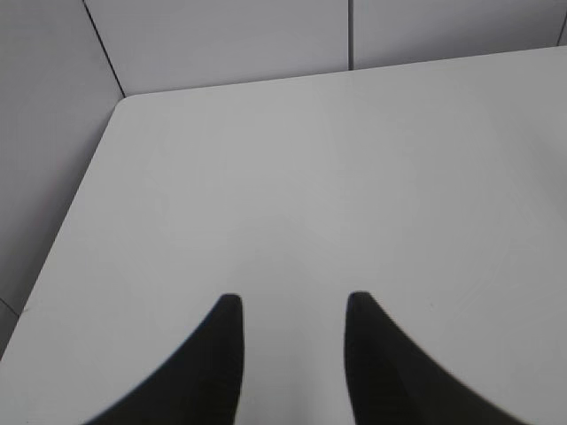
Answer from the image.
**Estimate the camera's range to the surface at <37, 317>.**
429 mm

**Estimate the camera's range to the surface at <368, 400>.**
95 mm

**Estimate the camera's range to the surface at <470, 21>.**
665 mm

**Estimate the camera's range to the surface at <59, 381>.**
379 mm

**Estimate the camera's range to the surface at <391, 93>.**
639 mm

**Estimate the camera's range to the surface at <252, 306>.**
410 mm

